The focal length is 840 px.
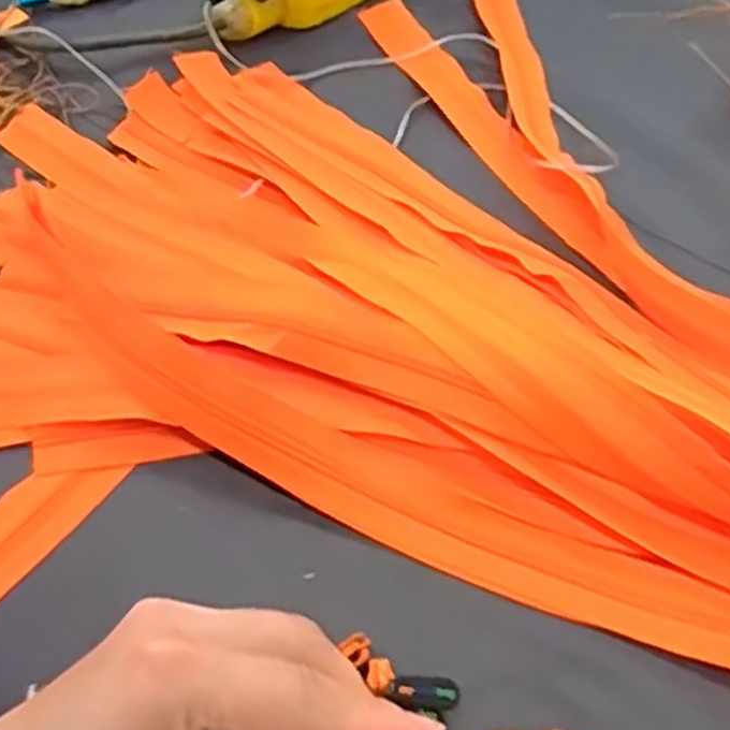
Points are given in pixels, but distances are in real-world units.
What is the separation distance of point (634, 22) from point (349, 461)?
1.314 ft

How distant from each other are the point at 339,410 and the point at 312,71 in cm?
25.7

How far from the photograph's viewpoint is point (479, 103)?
524mm

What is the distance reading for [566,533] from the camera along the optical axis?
0.377 m

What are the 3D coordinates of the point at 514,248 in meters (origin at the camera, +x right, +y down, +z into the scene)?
(0.080, -0.063, 0.455)

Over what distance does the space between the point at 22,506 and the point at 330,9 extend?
0.380 m

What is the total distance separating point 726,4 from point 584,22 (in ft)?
0.353

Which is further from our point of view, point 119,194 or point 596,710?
point 119,194

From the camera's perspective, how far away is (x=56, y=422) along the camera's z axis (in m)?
0.381

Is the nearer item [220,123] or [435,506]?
[435,506]

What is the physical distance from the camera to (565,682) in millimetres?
359

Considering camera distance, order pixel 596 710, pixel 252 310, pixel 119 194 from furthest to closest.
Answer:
1. pixel 119 194
2. pixel 252 310
3. pixel 596 710

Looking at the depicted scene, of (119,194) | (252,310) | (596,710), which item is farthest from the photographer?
(119,194)

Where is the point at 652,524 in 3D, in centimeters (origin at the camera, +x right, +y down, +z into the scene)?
(12.2, 6.7, 37.1)

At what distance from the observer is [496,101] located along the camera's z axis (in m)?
0.529

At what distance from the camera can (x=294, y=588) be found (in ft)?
1.183

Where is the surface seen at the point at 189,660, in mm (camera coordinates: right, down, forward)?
(-48, 80, 231)

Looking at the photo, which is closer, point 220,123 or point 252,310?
point 252,310

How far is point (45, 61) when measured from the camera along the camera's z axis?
0.511 metres

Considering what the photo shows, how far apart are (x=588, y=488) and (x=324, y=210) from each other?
0.647ft

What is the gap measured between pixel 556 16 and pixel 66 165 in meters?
0.348

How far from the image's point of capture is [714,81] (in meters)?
0.560

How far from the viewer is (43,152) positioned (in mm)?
475
